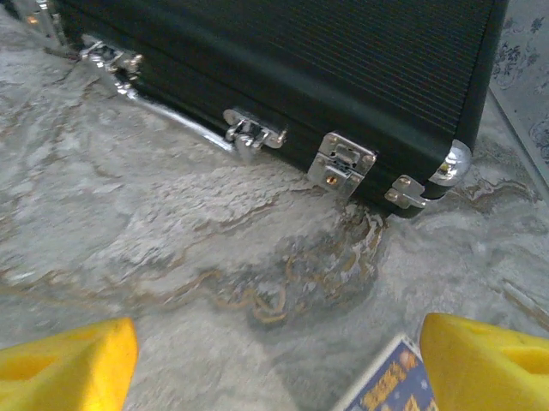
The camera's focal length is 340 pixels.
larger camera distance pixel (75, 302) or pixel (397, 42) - Pixel (397, 42)
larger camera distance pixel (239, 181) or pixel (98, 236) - Pixel (239, 181)
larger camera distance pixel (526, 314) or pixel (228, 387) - Pixel (526, 314)
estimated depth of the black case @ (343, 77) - 162 mm
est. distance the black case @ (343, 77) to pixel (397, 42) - 50 mm
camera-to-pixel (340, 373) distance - 163 mm
